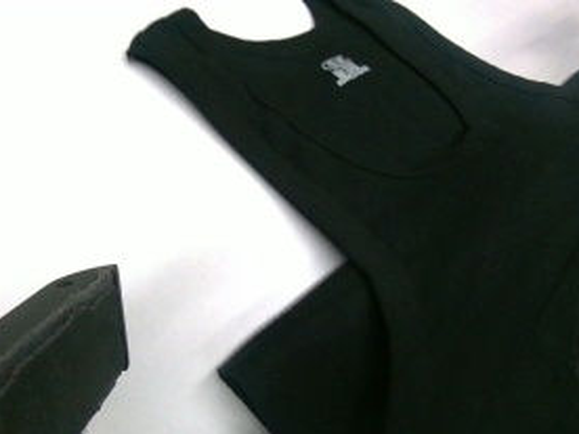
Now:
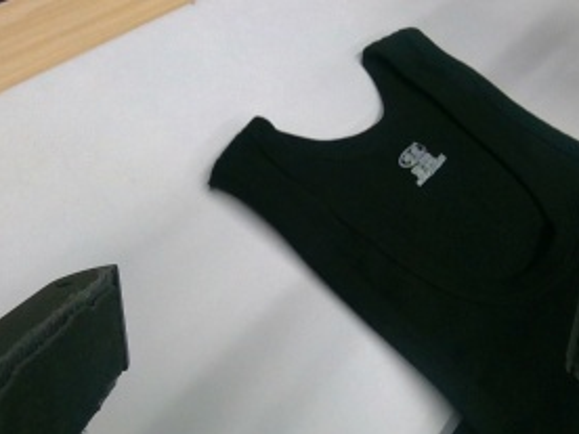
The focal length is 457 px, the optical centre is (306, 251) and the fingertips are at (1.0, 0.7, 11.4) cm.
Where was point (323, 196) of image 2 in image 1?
[239, 76]
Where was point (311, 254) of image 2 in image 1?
[217, 117]
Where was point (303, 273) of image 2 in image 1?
[207, 132]
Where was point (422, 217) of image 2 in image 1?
[338, 106]
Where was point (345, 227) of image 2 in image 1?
[256, 102]
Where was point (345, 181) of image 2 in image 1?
[264, 70]
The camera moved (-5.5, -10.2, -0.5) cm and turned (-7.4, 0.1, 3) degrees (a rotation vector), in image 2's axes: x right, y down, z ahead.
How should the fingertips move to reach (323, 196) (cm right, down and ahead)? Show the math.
Same point in image 1: (239, 76)
Lens distortion: small
Without the rotation = (239, 76) rotated by (7.4, -0.1, -3) degrees = (223, 8)
Disparity in y = 8 - 196 = -188 px
Pixels from centre = 8 - 251 = -243 px
Depth = (focal length * move down - pixels from centre * move ahead) / disparity = (457 * (-10.2) - (-243) * (-0.5)) / (-188) = (-4661.4 - 121.5) / (-188) = -4782.9 / (-188) = 25.4 cm
Right of the camera = (x - centre x) * depth / focal length = (323 - 306) * 25.4 / 457 = 0.9 cm
Down from the camera = (y - centre y) * depth / focal length = (196 - 251) * 25.4 / 457 = -3.1 cm
From the fingertips = (right, down, depth) - fingertips = (0.9, -3.1, 25.4) - (1.0, 0.7, 11.4) = (-0.1, -3.8, 14.0) cm
Between the fingers? no
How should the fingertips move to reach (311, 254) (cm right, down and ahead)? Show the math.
Same point in image 1: (217, 117)
Lens distortion: small
Without the rotation = (217, 117) rotated by (7.4, -0.1, -3) degrees = (203, 55)
Disparity in y = 55 - 254 = -199 px
Pixels from centre = 55 - 251 = -196 px
Depth = (focal length * move down - pixels from centre * move ahead) / disparity = (457 * (-10.2) - (-196) * (-0.5)) / (-199) = (-4661.4 - 98) / (-199) = -4759.4 / (-199) = 23.9 cm
Right of the camera = (x - centre x) * depth / focal length = (311 - 306) * 23.9 / 457 = 0.3 cm
Down from the camera = (y - centre y) * depth / focal length = (254 - 251) * 23.9 / 457 = 0.2 cm
From the fingertips = (right, down, depth) - fingertips = (0.3, 0.2, 23.9) - (1.0, 0.7, 11.4) = (-0.7, -0.5, 12.5) cm
Between the fingers? no
